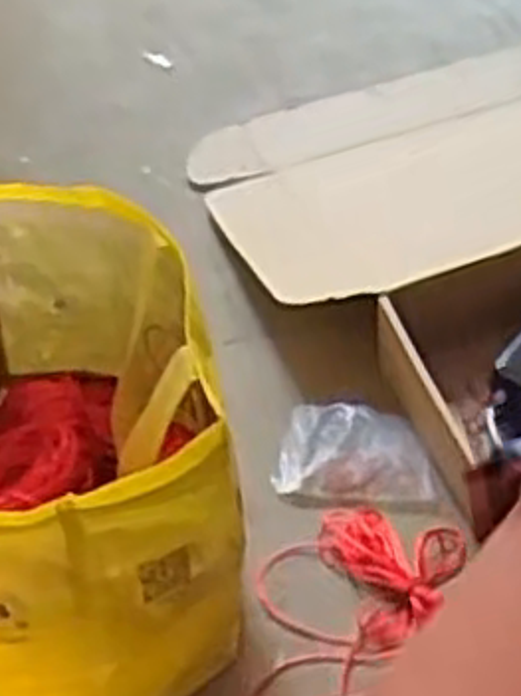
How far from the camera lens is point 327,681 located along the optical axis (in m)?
0.81

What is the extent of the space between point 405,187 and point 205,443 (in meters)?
0.52

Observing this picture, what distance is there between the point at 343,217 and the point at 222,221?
105 mm

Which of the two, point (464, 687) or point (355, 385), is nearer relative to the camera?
point (464, 687)

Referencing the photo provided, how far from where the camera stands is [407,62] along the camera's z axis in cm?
123.3

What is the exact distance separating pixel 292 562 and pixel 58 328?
22.4 cm

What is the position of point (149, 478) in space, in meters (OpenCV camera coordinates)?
(-0.055, 0.064, 0.627)

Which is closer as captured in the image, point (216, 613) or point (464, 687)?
point (464, 687)

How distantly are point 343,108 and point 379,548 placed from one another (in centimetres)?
47.2

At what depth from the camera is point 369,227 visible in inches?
42.58

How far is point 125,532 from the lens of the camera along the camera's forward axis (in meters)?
0.68

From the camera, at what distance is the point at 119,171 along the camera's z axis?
1.14 m

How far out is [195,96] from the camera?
119.9cm

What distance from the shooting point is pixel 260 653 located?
2.709ft

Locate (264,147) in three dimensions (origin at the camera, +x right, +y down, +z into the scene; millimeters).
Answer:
(4, -183, 1135)

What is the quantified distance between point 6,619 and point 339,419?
31.9 centimetres

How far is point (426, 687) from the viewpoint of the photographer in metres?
0.30

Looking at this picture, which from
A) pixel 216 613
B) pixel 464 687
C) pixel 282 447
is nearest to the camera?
pixel 464 687

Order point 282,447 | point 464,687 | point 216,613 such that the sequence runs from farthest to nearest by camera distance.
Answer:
point 282,447
point 216,613
point 464,687

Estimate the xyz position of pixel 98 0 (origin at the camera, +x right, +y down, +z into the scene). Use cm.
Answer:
(-17.7, -37.6, 133.4)

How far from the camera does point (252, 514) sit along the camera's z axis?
0.93 meters

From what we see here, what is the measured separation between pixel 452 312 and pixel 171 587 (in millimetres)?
340
